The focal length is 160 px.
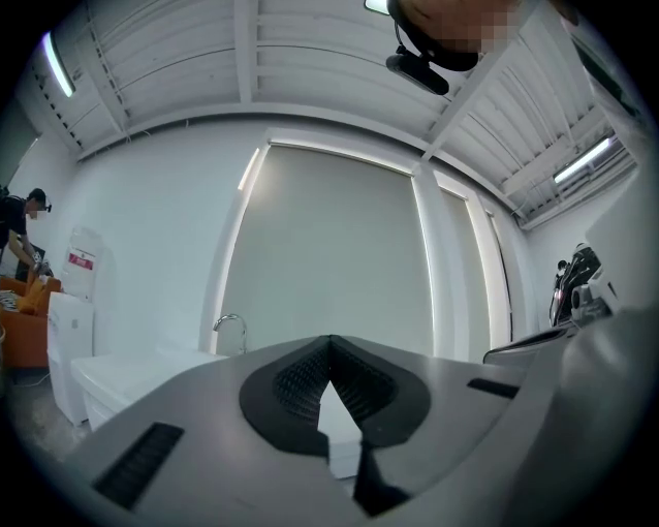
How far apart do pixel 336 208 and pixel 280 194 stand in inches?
17.17

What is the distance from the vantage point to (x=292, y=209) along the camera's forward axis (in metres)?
1.075

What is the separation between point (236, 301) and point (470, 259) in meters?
2.190

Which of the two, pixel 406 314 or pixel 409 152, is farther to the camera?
pixel 409 152

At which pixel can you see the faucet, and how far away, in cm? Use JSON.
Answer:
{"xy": [231, 316], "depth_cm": 56.1}

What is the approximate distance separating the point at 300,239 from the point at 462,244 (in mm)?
1698

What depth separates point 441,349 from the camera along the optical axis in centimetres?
97.6

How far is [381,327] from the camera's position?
0.977m

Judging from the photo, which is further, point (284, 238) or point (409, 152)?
point (409, 152)

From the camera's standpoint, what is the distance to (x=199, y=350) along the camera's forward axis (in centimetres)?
57.3

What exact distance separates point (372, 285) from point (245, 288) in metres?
0.816

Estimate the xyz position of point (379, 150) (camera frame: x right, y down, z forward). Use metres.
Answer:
(0.496, -1.117, 1.301)

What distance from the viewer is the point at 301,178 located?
1.173 m

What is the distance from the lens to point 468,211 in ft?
5.407

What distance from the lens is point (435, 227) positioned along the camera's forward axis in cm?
123.0

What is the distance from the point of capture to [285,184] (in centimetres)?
112.4

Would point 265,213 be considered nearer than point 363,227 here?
Yes

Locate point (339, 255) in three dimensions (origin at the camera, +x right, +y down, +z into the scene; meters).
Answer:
(0.066, -0.053, 1.050)
